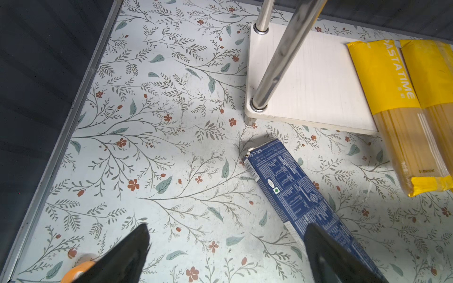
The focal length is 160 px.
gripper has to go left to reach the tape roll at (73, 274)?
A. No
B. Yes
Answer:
B
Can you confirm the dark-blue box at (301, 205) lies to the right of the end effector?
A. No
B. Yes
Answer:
B
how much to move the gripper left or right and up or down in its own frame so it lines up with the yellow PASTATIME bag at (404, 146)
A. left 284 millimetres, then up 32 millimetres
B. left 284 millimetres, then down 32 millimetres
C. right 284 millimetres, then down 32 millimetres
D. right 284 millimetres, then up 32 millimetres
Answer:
C
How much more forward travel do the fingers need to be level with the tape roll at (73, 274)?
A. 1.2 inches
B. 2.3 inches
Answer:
B
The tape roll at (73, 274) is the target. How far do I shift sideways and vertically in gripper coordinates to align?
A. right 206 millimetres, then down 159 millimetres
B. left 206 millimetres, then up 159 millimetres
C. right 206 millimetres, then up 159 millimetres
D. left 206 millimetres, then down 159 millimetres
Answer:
D
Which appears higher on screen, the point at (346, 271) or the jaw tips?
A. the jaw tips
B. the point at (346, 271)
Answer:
A
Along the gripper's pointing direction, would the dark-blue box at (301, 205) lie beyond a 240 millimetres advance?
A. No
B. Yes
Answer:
A
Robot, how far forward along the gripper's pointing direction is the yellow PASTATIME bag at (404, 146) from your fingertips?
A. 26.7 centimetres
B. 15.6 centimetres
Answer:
B
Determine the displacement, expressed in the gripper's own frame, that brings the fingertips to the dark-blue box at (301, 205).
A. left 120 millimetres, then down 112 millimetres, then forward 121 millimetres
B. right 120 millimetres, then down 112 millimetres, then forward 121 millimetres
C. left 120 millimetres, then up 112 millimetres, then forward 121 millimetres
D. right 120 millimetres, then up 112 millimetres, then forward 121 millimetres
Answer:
B
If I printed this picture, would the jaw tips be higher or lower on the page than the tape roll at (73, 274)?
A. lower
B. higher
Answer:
B
